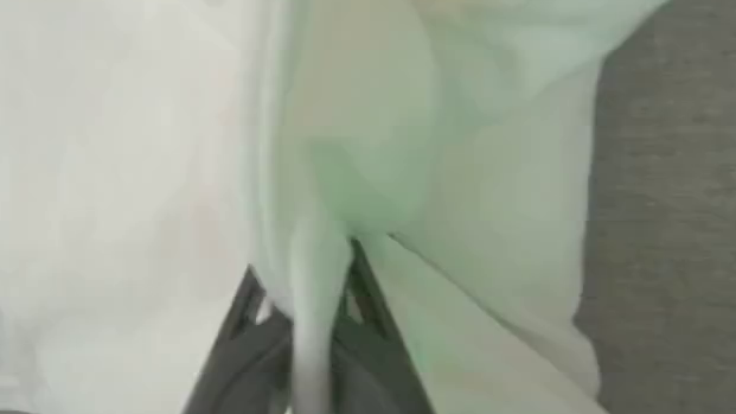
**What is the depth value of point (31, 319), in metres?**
Somewhere near 0.192 m.

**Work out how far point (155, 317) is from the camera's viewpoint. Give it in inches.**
It's about 6.9 in away.

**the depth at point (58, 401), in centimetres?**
I'd say 20.0 cm.

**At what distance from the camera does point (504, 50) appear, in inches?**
Close to 5.1 in.

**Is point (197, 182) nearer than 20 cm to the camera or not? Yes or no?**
Yes.

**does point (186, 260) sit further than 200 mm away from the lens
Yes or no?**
No.

